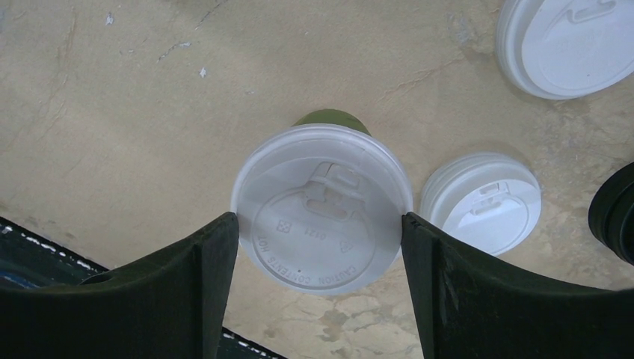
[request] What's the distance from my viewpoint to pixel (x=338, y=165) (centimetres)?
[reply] Around 13.5 centimetres.
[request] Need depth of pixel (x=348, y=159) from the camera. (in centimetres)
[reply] Around 13.6 centimetres.
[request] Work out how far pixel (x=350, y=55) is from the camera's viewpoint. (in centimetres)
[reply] Around 22.7 centimetres.
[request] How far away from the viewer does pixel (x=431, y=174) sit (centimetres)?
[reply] Around 26.2 centimetres.
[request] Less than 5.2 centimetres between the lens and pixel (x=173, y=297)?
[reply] No.
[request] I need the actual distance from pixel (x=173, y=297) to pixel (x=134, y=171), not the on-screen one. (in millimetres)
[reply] Around 233 millimetres.
